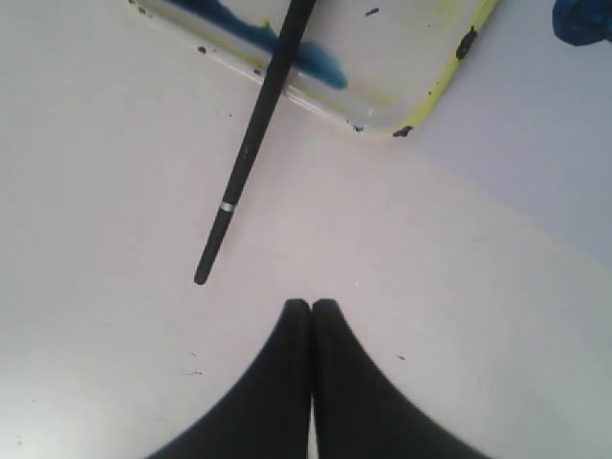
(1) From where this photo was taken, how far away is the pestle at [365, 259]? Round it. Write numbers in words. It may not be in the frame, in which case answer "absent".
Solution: absent
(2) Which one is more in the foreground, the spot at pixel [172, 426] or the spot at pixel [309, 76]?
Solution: The spot at pixel [309, 76]
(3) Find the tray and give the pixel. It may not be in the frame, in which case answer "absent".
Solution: [440, 80]
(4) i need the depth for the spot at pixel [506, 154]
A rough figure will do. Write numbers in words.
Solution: Two hundred sixty-six millimetres
